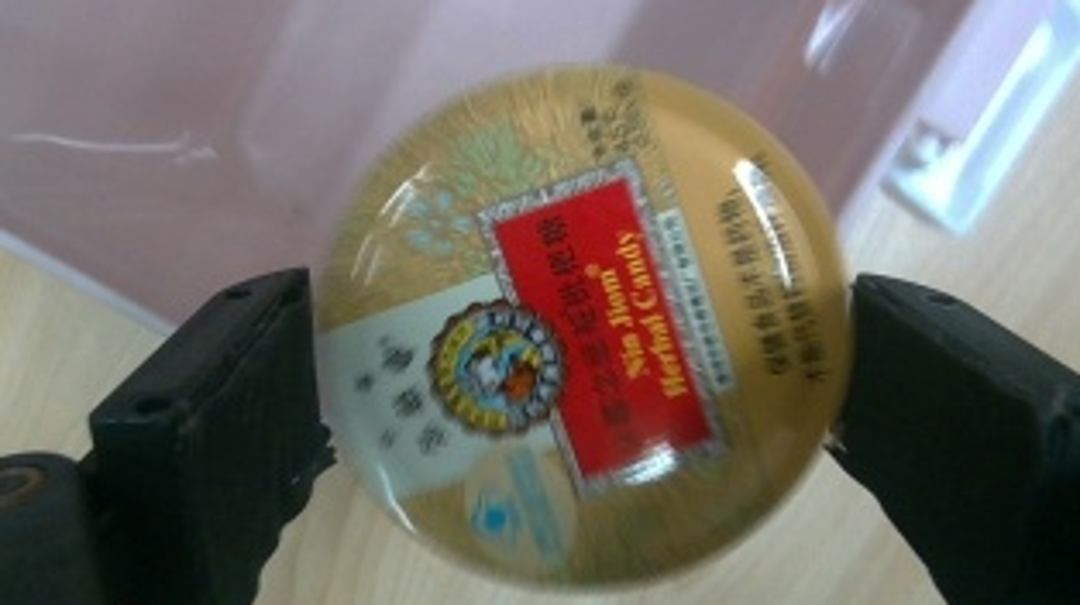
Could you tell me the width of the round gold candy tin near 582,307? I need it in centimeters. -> roughly 6.6 cm
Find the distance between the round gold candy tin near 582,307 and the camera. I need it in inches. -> 3.6 in, roughly.
